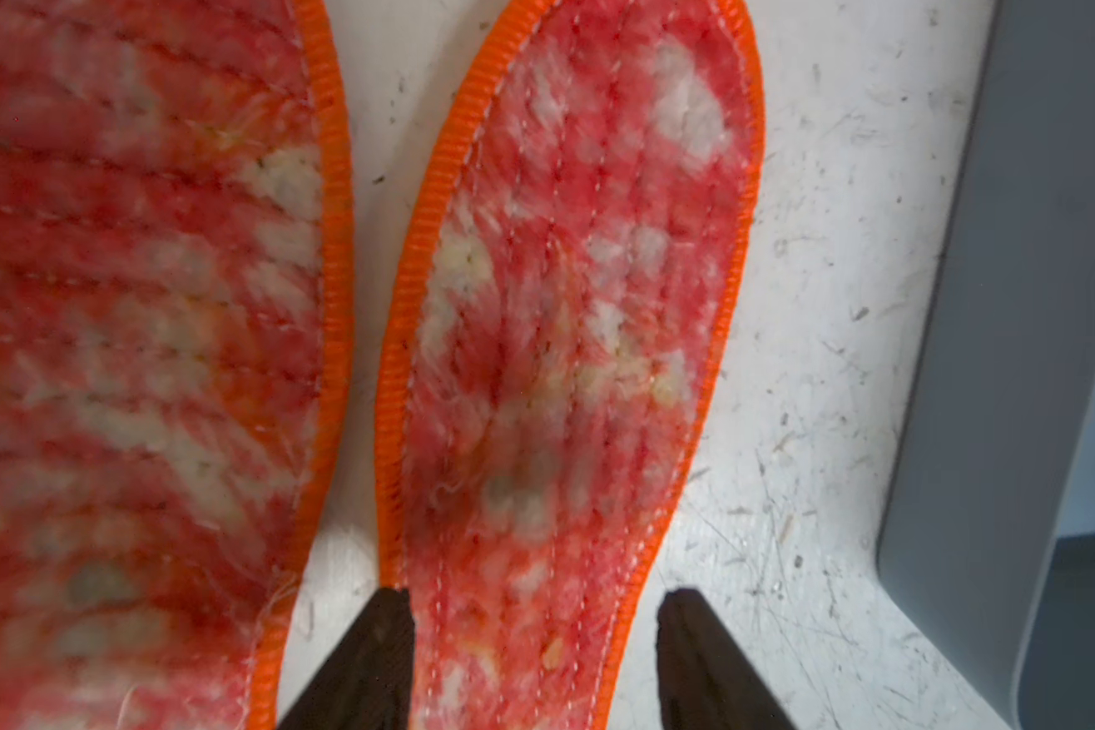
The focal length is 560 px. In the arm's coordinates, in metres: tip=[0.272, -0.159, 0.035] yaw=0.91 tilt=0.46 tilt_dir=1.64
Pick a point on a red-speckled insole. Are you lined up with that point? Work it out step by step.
Red-speckled insole: at (573, 289)
Where the gripper would land: (502, 541)
Gap right in the image ≈ 0.015 m
Gap up in the image ≈ 0.049 m
Image right, in the arm's axes = (cos(yaw), sin(yaw)) = (cos(0.91), sin(0.91)) = (0.614, 0.790)
Image up, in the arm's axes = (-sin(yaw), cos(yaw)) = (-0.790, 0.614)
Move = gap right × image right + gap up × image up = 0.015 × (0.614, 0.790) + 0.049 × (-0.790, 0.614) = (-0.030, 0.042) m
Target = tip + move = (0.272, -0.159) + (-0.030, 0.042) = (0.242, -0.117) m
Distance to move = √((-0.030)² + 0.042²) = 0.052 m
Lined up (within 0.02 m)? 0.052 ≥ 0.02, so no
